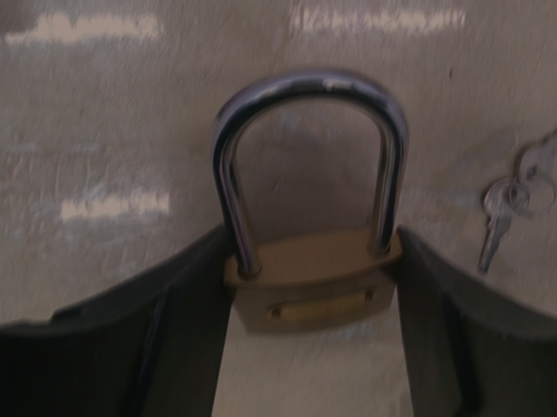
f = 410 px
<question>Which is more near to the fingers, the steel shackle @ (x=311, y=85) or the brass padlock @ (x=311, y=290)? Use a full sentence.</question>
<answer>The fingertips lie closer to one of the steel shackle @ (x=311, y=85) and the brass padlock @ (x=311, y=290): the brass padlock.</answer>
